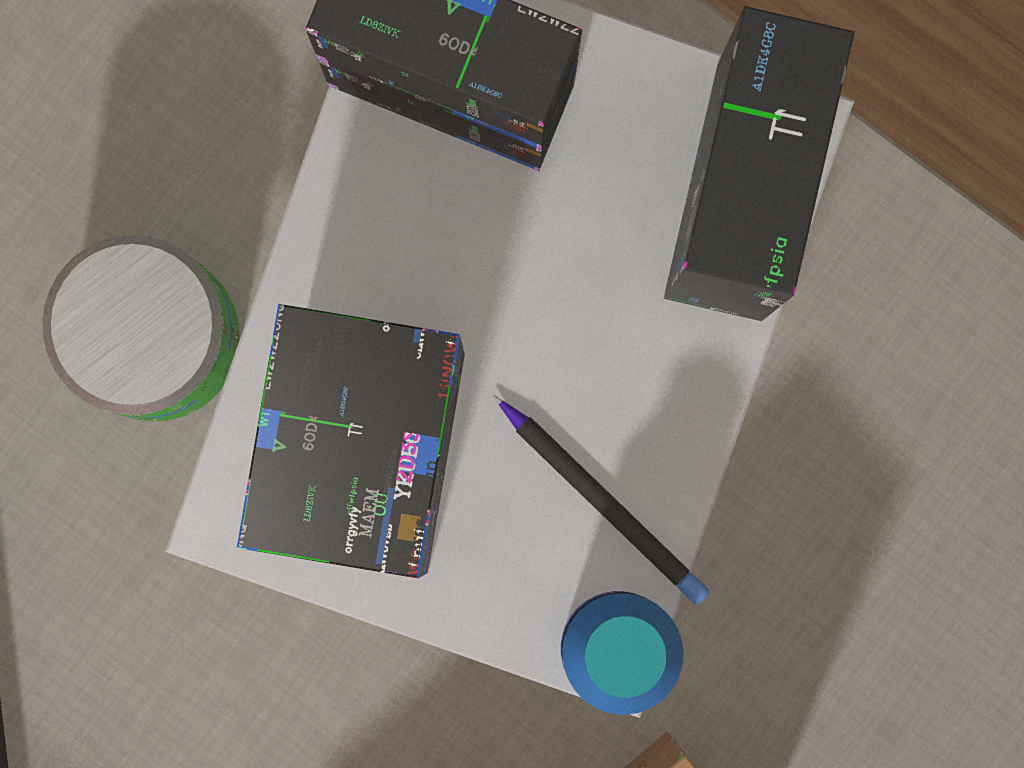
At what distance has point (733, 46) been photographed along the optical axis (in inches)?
53.40

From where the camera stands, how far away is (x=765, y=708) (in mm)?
1672

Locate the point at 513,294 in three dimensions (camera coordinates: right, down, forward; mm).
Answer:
(1, -35, 1511)

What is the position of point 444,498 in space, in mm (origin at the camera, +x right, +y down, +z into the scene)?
(-27, 45, 1508)

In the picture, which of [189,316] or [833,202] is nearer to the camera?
[189,316]

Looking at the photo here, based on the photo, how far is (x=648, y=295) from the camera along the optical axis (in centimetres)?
151.1

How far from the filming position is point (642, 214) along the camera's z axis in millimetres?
1512

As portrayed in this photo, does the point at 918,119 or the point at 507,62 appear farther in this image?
the point at 918,119

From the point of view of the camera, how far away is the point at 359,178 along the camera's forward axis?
4.963ft

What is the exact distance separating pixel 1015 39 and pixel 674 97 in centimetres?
95.9

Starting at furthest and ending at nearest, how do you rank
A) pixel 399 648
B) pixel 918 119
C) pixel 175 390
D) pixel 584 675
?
1. pixel 918 119
2. pixel 399 648
3. pixel 175 390
4. pixel 584 675

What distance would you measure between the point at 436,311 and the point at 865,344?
0.249 meters

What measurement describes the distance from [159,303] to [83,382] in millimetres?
45

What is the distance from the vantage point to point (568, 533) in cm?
150.8

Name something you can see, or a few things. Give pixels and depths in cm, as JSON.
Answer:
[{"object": "box", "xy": [352, 441], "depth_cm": 134.5}]

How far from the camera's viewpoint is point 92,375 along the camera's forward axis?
1566 mm

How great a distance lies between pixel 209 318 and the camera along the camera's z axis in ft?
5.142

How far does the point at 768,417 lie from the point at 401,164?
24.8 centimetres
